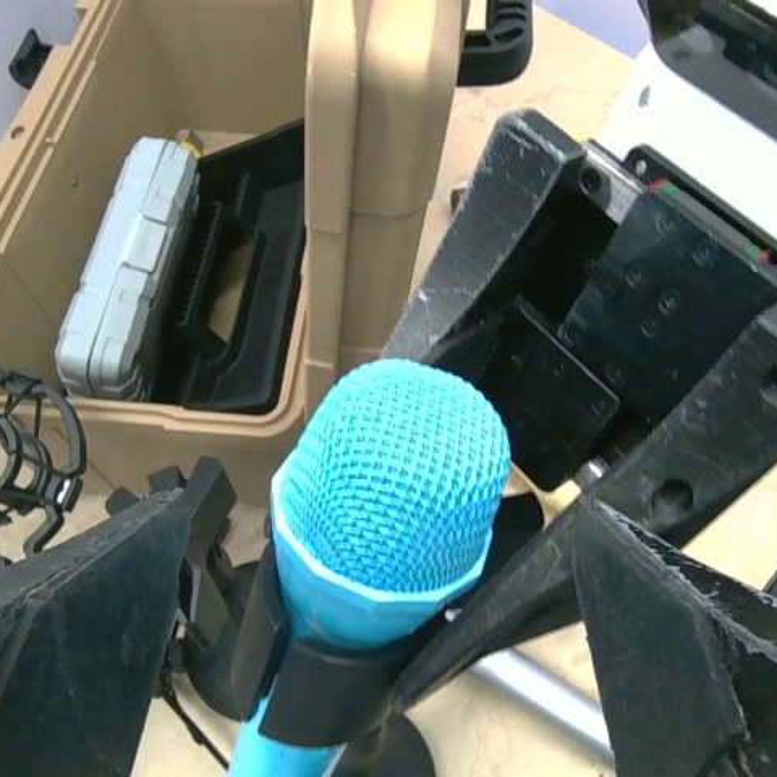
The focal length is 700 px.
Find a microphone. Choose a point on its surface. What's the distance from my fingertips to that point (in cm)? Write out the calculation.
Where the fingertips would meet: pixel (381, 509), depth ≈ 14.8 cm
Microphone: pixel (386, 486), depth ≈ 13.5 cm
Ahead = object depth − fingertip depth = 13.5 − 14.8 = -1.3 cm
Right of the fingertips ≈ 0.2 cm
Down from the fingertips ≈ -0.7 cm
Distance = √(ahead² + right² + down²) = √((-1.3)² + 0.2² + (-0.7)²) = 1.5 cm
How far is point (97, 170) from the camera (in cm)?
55.4
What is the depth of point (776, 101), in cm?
13.8
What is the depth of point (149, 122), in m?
0.639
